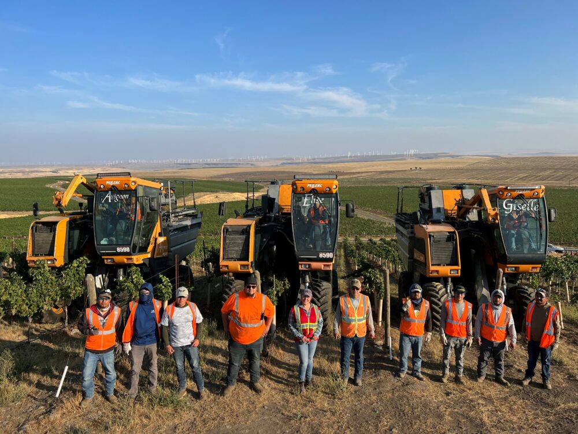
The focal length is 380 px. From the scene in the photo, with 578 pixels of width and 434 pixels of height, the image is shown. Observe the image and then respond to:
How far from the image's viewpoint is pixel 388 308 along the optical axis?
8.05 metres

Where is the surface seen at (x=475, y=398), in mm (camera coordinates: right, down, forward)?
(2930, 2848, 5977)

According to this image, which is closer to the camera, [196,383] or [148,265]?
[196,383]

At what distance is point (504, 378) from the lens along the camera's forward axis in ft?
21.5

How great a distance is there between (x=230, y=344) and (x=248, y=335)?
388 mm

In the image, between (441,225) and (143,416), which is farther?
(441,225)

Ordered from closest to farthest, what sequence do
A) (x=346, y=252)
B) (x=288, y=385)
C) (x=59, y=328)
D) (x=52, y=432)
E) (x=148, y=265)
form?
(x=52, y=432)
(x=288, y=385)
(x=59, y=328)
(x=148, y=265)
(x=346, y=252)

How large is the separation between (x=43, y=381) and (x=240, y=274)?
4.18 meters

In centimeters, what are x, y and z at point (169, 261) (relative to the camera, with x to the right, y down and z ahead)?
(-377, 140, 1202)

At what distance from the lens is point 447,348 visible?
6500 mm

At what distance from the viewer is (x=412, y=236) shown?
414 inches

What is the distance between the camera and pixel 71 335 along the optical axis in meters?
8.65

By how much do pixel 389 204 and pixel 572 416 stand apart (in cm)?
4916

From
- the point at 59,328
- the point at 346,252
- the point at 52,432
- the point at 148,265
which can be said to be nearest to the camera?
the point at 52,432

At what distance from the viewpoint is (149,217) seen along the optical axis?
1077cm

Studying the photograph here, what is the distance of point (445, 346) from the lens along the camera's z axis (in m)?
6.51

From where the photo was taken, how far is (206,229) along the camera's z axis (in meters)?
31.0

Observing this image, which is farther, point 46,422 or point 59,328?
point 59,328

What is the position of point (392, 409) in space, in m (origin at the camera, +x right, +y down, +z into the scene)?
(1.54, 2.88, 5.68)

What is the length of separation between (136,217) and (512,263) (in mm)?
9293

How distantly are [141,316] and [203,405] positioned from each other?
64.5 inches

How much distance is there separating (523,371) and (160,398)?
629cm

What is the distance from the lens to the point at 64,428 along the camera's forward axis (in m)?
5.21
